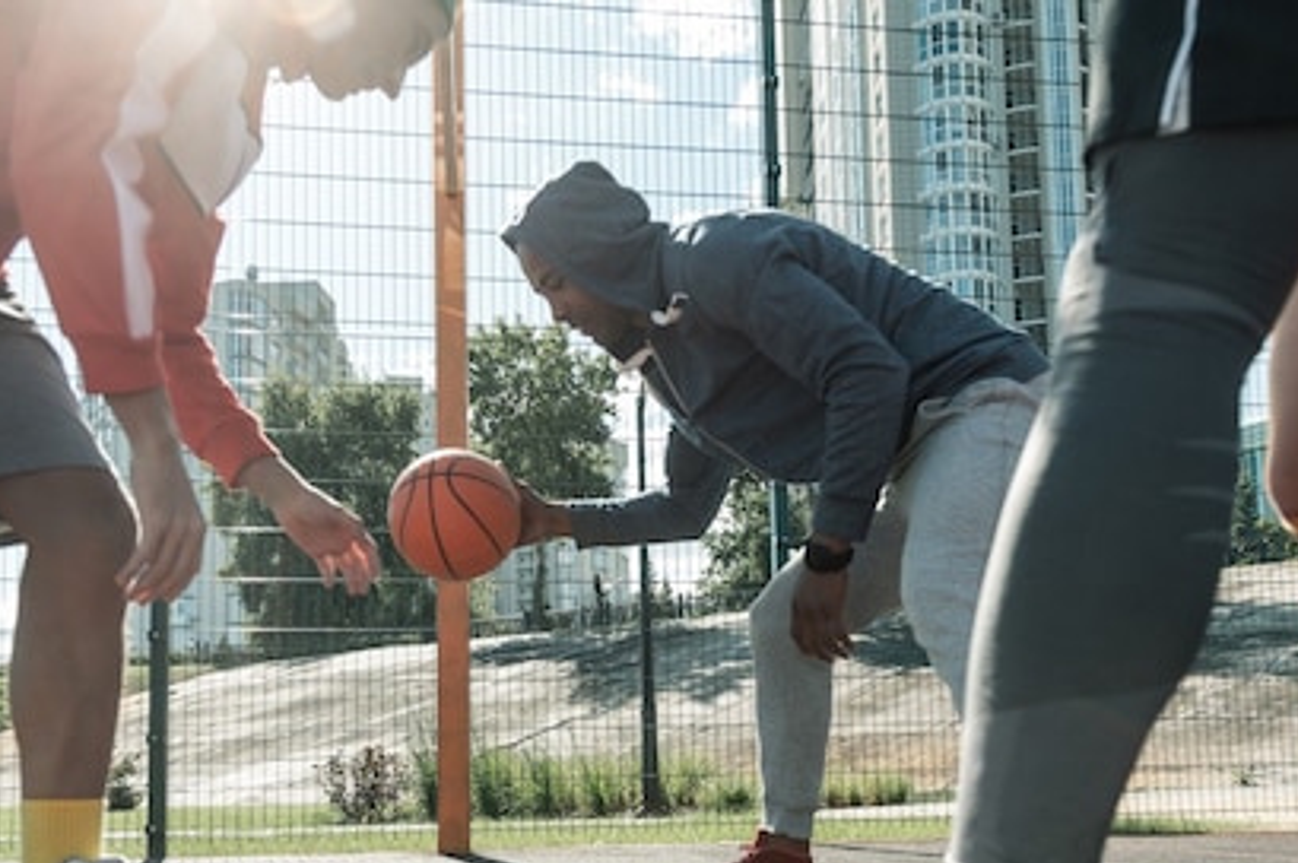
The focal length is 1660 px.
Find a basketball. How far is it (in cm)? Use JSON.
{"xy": [455, 515], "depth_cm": 290.3}
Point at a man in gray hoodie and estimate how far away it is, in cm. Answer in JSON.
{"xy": [820, 423], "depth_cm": 241.9}
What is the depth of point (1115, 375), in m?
1.118
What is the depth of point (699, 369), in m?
2.428
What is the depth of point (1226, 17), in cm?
109.7
